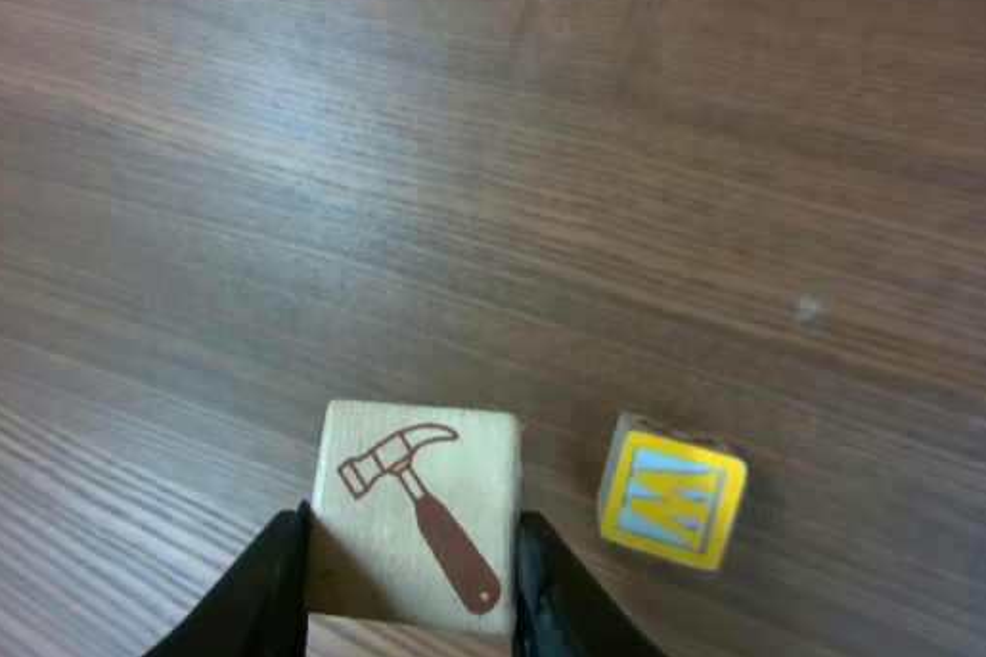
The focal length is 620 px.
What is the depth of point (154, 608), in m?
0.237
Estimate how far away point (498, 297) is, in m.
0.201
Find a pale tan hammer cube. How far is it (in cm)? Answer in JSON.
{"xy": [414, 504], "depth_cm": 8.9}
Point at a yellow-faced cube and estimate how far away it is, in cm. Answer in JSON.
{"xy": [674, 481], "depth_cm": 15.9}
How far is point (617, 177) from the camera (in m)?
0.191
